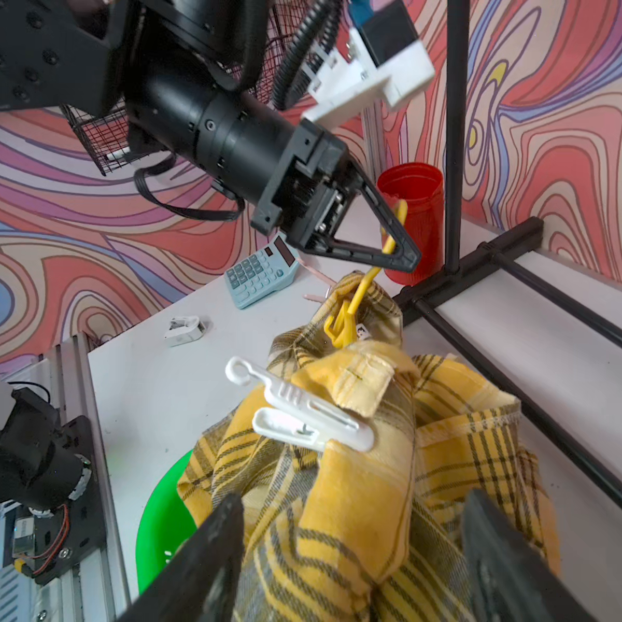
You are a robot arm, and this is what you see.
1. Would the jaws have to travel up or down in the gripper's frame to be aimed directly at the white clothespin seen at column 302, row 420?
Down
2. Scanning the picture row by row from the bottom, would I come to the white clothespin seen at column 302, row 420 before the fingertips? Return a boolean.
False
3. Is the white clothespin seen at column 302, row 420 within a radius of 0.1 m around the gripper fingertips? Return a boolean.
True
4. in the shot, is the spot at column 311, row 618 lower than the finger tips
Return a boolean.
True
